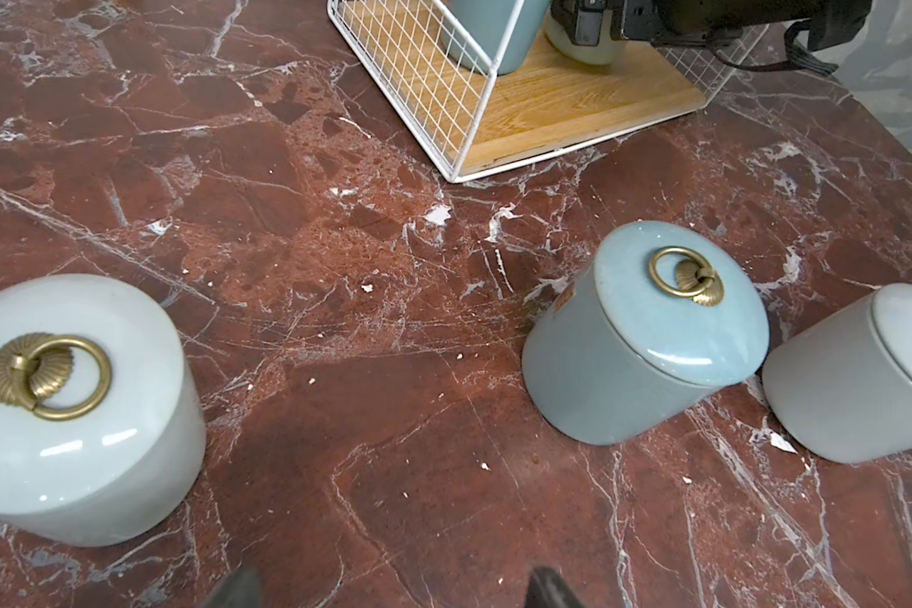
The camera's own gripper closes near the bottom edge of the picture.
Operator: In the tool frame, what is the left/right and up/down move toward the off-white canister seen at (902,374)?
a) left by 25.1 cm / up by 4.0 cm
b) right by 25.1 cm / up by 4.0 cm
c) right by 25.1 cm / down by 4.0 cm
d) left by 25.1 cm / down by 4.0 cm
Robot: c) right by 25.1 cm / down by 4.0 cm
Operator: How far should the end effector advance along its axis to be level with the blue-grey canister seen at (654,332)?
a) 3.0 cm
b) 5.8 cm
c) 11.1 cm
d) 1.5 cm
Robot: c) 11.1 cm
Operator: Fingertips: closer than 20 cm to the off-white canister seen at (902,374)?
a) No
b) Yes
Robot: a) No
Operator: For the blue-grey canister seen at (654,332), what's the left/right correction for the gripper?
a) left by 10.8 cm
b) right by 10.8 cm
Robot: b) right by 10.8 cm
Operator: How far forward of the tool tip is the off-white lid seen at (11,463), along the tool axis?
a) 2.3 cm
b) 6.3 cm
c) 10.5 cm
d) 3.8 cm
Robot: d) 3.8 cm
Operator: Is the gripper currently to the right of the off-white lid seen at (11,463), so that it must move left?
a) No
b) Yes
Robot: b) Yes
